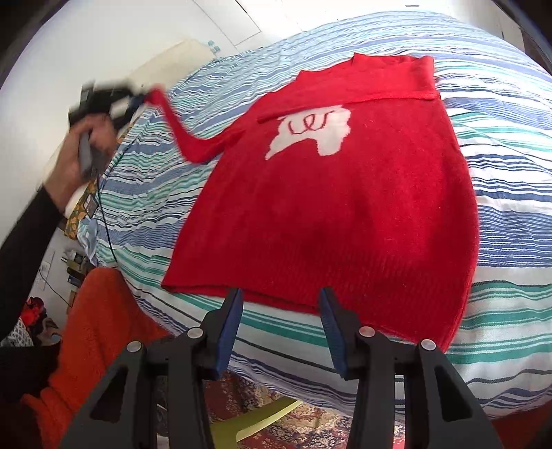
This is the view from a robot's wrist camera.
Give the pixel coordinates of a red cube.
No red cube in view, so I can't say.
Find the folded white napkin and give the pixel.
I don't see a folded white napkin.
